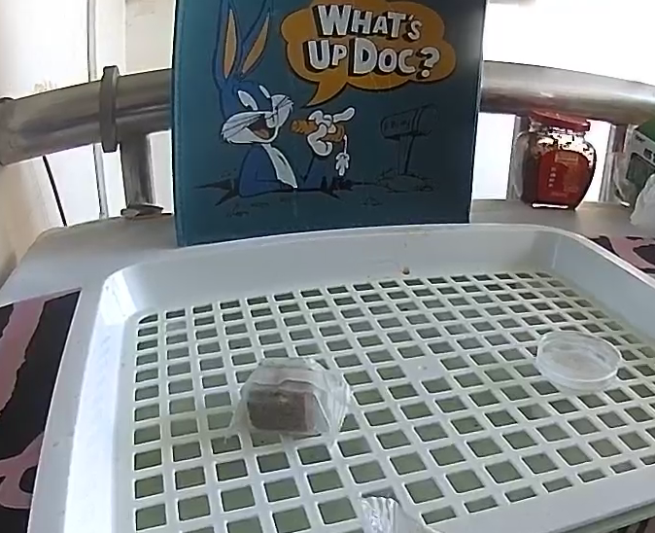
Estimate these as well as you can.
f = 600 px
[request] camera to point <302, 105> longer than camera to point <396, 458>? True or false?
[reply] true
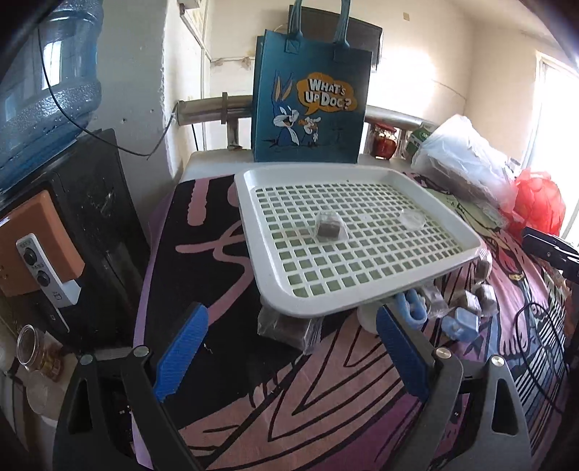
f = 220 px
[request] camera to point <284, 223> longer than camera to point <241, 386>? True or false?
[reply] true
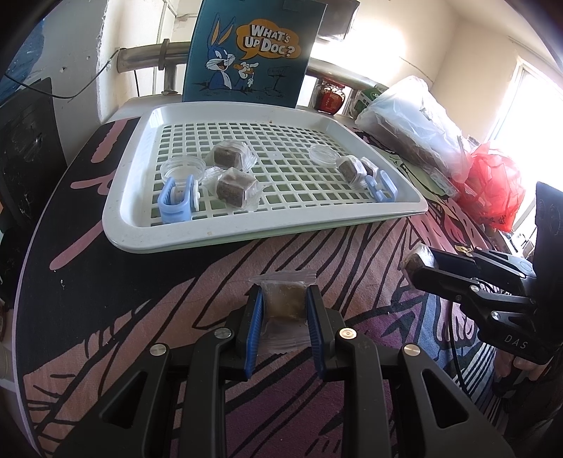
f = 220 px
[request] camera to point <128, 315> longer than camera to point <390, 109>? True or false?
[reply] false
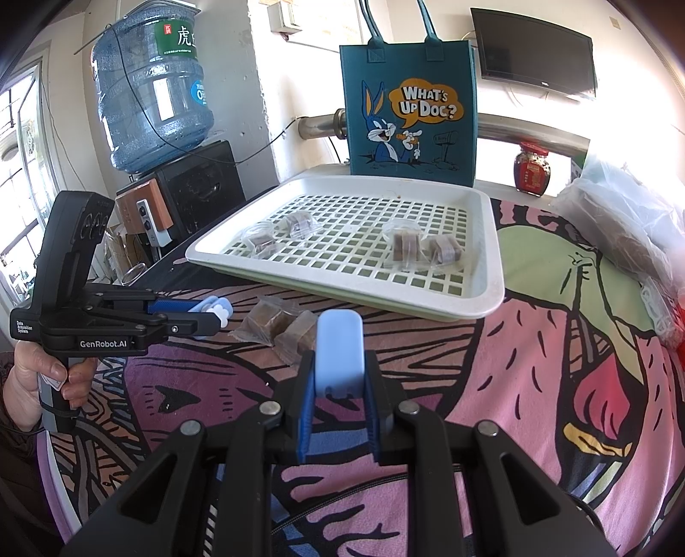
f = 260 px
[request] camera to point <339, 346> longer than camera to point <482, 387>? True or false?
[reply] false
